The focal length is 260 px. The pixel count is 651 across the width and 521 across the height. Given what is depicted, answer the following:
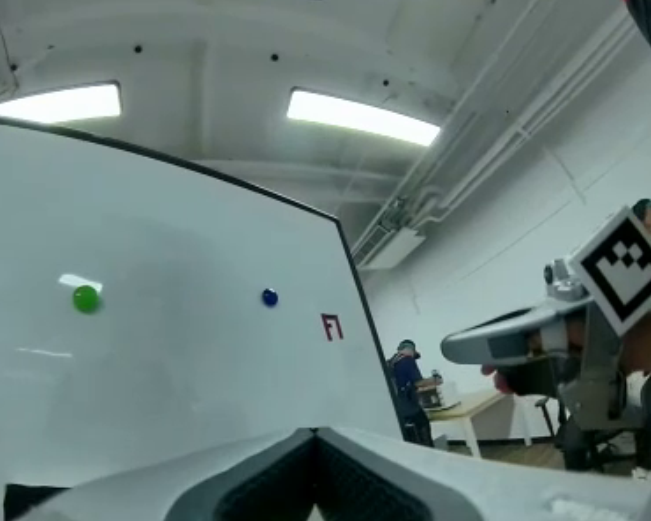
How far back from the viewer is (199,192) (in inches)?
18.51

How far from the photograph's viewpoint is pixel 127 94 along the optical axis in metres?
1.627

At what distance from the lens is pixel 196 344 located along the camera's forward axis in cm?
30.6

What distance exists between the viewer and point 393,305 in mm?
4074

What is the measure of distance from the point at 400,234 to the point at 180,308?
314.5cm

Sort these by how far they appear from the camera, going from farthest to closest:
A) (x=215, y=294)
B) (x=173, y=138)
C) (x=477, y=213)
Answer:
(x=477, y=213)
(x=173, y=138)
(x=215, y=294)

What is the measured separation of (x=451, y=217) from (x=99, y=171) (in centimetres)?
361.8

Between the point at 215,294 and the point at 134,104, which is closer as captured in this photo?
the point at 215,294

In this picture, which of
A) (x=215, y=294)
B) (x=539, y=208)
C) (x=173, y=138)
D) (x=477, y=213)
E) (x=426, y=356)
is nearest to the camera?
(x=215, y=294)

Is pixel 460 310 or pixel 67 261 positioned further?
pixel 460 310

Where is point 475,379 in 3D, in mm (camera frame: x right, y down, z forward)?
(1897, 1430, 2884)

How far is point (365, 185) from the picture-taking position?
3.114 m

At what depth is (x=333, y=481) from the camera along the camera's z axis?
7.5 cm

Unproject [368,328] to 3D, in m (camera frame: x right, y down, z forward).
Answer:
(0.101, 0.155, 0.595)

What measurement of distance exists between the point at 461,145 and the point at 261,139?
2054 mm

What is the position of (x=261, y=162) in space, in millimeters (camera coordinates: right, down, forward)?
(-622, -978, 2529)

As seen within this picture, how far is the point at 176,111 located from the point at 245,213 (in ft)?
6.871

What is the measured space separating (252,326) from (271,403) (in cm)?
11.9

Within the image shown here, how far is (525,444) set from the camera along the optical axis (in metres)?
2.221

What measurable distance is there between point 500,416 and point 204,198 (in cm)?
356.2

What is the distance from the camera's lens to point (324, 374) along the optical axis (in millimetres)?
425

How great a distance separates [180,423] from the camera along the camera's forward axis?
0.235 metres
